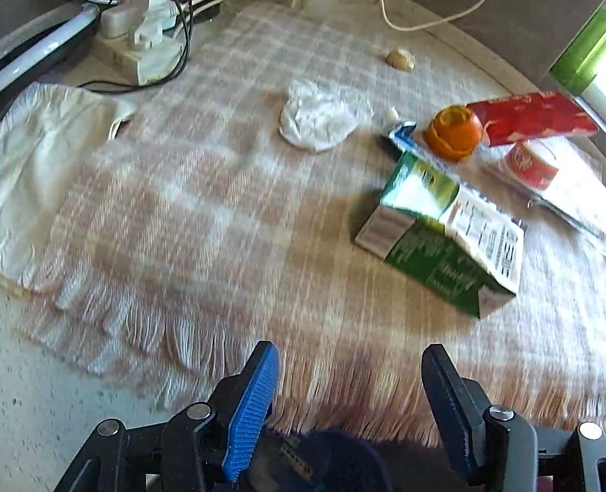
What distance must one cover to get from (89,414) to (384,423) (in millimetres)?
173

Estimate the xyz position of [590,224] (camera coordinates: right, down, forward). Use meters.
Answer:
(0.348, -0.035, 0.279)

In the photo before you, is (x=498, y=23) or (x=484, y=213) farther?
(x=498, y=23)

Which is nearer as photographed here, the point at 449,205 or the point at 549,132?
the point at 449,205

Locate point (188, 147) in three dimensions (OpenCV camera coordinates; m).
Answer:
(-0.081, -0.069, 0.209)

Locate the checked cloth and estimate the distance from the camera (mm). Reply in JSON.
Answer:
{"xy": [189, 199], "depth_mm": 189}

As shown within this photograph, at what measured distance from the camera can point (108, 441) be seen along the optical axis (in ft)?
0.20

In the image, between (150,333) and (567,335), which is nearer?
(150,333)

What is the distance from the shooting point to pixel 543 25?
13.83 inches

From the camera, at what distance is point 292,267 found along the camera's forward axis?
18.5 centimetres

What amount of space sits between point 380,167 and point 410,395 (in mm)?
170

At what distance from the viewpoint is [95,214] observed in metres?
0.17

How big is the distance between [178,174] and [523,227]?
285 mm

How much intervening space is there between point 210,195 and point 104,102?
0.16 metres

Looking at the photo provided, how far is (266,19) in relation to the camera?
34.3 centimetres

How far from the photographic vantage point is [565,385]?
166 mm

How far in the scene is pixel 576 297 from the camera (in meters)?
0.21

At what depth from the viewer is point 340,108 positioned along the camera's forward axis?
270 millimetres
